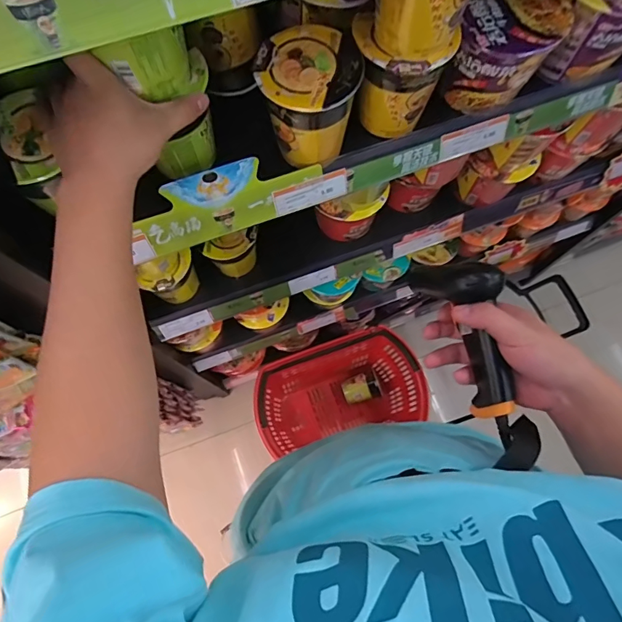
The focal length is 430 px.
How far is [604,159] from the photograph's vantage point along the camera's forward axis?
0.858 meters

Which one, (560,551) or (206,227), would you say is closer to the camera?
(560,551)

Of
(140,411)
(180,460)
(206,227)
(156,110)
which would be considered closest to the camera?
(140,411)

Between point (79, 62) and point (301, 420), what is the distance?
127.8 centimetres

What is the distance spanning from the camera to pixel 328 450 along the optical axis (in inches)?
18.66

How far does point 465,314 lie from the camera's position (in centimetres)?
38.6

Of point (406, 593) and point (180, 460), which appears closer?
point (406, 593)

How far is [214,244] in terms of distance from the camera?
704 mm

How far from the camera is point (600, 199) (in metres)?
1.054

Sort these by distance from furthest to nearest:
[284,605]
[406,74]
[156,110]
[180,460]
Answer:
1. [180,460]
2. [406,74]
3. [156,110]
4. [284,605]

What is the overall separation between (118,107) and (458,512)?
1.311ft

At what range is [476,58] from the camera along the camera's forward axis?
46.6 centimetres

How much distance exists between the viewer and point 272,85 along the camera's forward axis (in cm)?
42.0

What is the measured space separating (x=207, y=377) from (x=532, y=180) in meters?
0.988

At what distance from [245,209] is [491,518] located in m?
0.401

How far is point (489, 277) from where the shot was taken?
0.406 m

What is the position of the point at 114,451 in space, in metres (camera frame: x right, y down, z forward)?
(-0.141, 0.101, 0.312)

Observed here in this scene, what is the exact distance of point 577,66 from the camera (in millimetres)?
535

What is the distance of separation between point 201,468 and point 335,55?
1233mm

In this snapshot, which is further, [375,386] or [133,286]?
[375,386]

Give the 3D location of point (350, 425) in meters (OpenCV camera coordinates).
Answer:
(0.137, 0.395, 1.497)

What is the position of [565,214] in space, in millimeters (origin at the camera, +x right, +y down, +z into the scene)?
(684, -261, 1165)

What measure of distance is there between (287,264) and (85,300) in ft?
1.743
